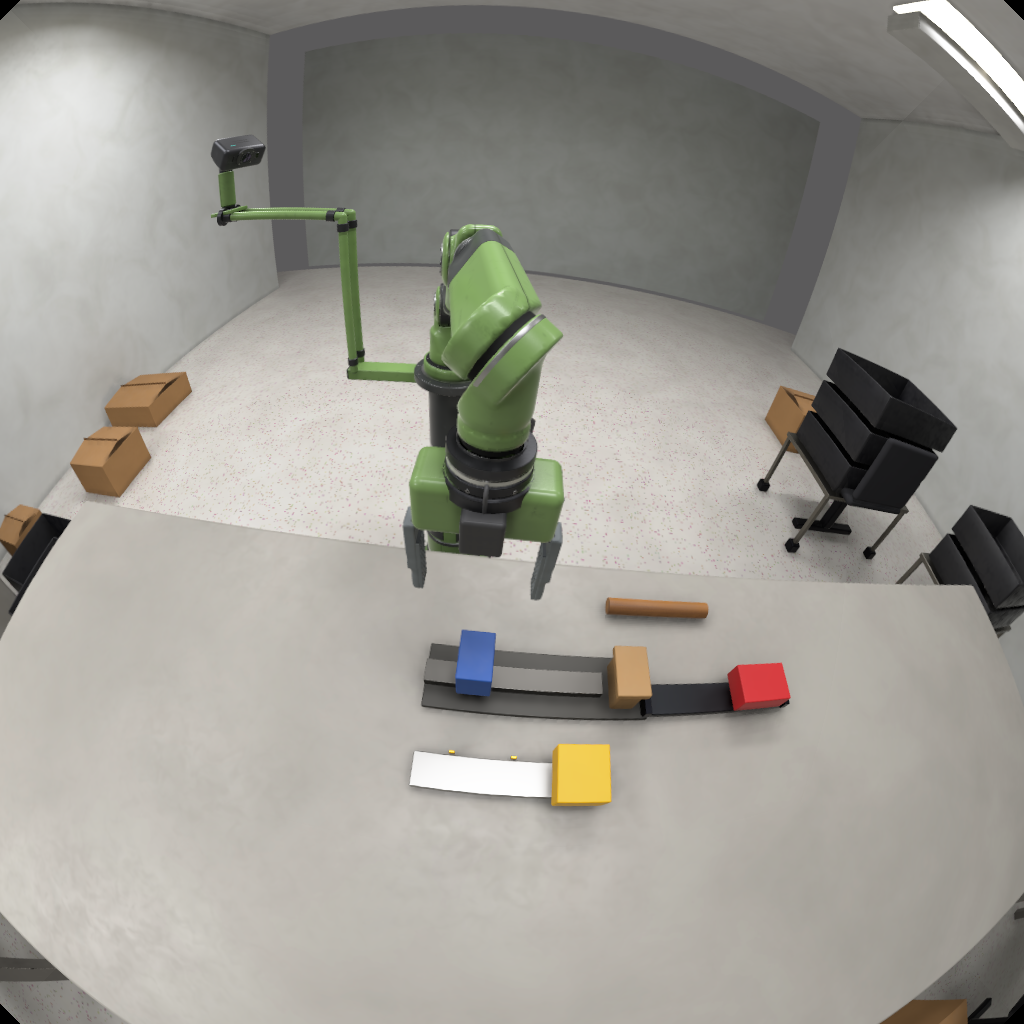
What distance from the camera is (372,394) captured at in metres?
2.481

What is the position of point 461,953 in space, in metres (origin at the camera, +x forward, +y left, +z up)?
(0.306, 0.059, -0.516)

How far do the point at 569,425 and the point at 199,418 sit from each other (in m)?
2.365

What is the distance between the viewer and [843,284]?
3201 millimetres

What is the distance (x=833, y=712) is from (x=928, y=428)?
1.687 m

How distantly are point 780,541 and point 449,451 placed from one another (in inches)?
86.15

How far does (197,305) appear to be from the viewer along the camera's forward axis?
9.353 ft

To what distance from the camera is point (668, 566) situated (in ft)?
5.725

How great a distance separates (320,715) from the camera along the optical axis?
50.8 centimetres

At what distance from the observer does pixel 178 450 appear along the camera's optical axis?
1982 mm

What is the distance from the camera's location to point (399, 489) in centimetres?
191.9

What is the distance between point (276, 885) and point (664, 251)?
623.9cm

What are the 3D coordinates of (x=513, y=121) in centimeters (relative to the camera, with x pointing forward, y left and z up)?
(357.3, -1.8, 461.9)

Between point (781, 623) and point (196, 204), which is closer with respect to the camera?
point (781, 623)

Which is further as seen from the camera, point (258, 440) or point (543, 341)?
point (258, 440)

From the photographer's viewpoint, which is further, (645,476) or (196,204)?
(196,204)

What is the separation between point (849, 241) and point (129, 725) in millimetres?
5938

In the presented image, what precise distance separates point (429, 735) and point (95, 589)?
29.13 inches

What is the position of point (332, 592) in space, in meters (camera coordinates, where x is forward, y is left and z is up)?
(0.651, 0.294, -0.132)

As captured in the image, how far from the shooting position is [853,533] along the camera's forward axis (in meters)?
2.031

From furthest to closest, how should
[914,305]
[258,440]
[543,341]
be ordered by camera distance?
1. [914,305]
2. [258,440]
3. [543,341]

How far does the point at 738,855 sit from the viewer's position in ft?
1.301

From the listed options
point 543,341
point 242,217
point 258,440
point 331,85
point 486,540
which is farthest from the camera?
point 331,85
